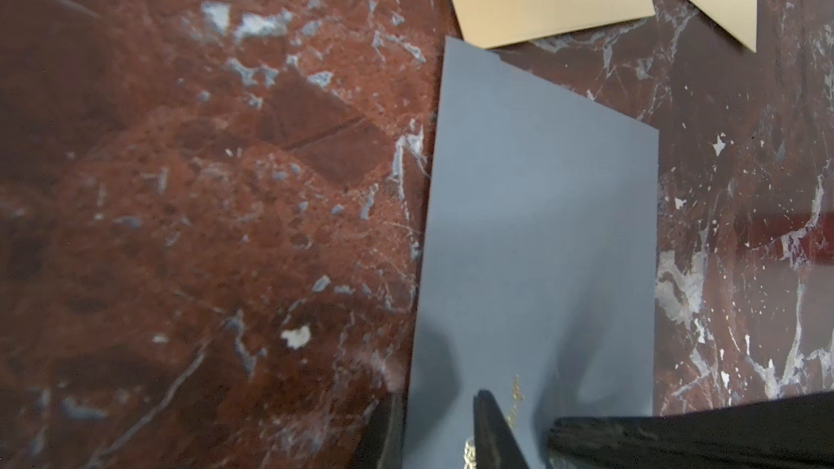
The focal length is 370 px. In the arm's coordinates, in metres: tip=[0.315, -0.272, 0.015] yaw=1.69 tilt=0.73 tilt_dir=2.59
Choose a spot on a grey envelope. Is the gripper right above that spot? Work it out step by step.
Grey envelope: pixel (540, 253)
Where the gripper would land: (423, 398)
Error right in the image ≈ 0.046 m
Error up in the image ≈ 0.037 m
Image right, in the arm's axes = (cos(yaw), sin(yaw)) = (cos(1.69), sin(1.69)) = (-0.119, 0.993)
Image up, in the arm's axes = (-sin(yaw), cos(yaw)) = (-0.993, -0.119)
Move = error right × image right + error up × image up = 0.046 × (-0.119, 0.993) + 0.037 × (-0.993, -0.119) = (-0.042, 0.041) m
Goal = tip + move = (0.315, -0.272) + (-0.042, 0.041) = (0.273, -0.231) m
Distance to move = √((-0.042)² + 0.041²) = 0.059 m
Lined up (within 0.02 m)? 0.059 ≥ 0.02, so no
